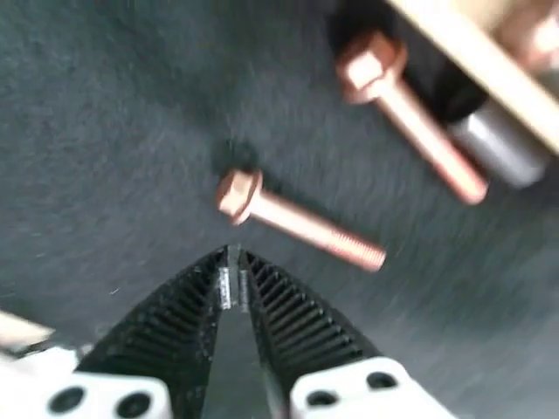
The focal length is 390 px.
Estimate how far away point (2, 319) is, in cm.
23.6
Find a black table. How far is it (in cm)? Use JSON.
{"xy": [106, 131], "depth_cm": 15.5}
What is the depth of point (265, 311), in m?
0.100
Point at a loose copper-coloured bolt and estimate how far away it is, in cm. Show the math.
Position in the image: (297, 223)
Edges: (222, 181), (348, 262)
Size in pixels = √((348 - 222)² + (262 - 181)²) = 150 px
True size ≈ 6.5 cm
Distance from the camera = focal length × true size / size in pixels = 390 × 6.5 / 150 = 16.9 cm
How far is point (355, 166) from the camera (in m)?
0.147
